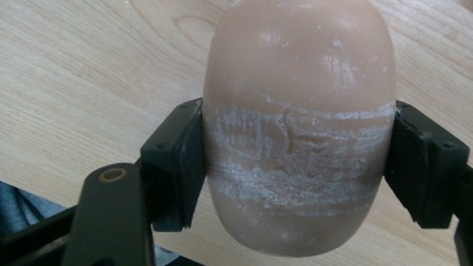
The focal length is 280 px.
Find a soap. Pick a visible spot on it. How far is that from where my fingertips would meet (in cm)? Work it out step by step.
Where the fingertips would meet: pixel (298, 125), depth: about 11.2 cm
Soap: pixel (300, 115), depth: about 7.0 cm
Ahead = object depth - fingertip depth = 7.0 - 11.2 = -4.2 cm
Right of the fingertips: about -0.3 cm
Down from the fingertips: about -0.5 cm
Total distance = sqrt(ahead^2 + right^2 + down^2) = sqrt((-4.2)^2 + (-0.3)^2 + (-0.5)^2) = 4.2 cm
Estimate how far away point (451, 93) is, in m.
0.131
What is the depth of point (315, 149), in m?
0.074
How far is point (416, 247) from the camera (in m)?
0.167
